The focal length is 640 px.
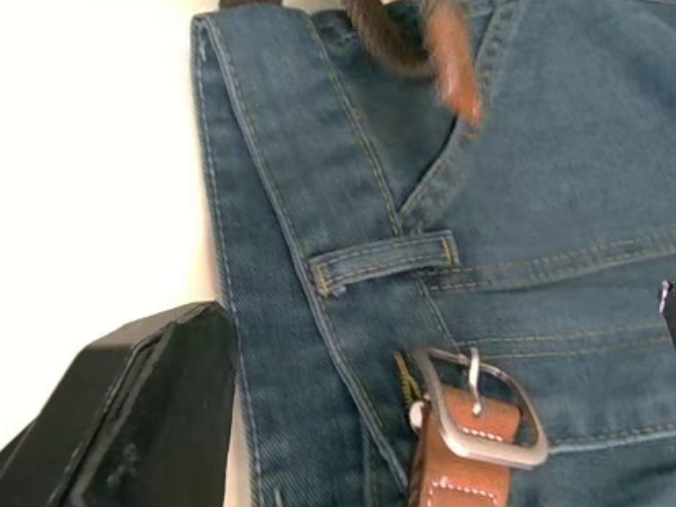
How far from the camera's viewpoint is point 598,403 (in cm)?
20.3

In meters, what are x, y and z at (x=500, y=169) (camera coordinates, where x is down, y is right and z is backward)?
(-0.033, 0.063, -0.247)

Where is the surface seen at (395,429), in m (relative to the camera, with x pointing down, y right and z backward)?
(0.051, 0.017, -0.185)

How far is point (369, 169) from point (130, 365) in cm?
16.6

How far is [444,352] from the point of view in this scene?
19.3cm

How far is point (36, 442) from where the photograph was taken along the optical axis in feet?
0.203

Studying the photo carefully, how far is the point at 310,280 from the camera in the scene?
204 millimetres

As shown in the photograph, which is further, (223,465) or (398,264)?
(398,264)

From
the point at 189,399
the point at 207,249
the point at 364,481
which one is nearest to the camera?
the point at 189,399

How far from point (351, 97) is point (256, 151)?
0.044 meters

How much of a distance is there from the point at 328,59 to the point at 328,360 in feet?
0.367

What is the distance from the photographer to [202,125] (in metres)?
0.222

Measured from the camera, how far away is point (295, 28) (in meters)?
0.239

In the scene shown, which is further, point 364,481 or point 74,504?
point 364,481

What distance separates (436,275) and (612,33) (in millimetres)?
154

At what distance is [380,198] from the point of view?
0.225 metres

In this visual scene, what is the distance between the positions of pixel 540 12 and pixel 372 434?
20.4cm

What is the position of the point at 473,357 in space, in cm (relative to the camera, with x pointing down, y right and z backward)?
(3.1, 4.1, -18.9)

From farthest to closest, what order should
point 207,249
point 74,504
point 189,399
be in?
point 207,249 > point 189,399 > point 74,504

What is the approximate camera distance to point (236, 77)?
226mm

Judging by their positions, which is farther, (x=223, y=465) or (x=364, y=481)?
(x=364, y=481)

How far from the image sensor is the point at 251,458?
7.20 inches

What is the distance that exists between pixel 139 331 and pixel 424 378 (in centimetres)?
11.2
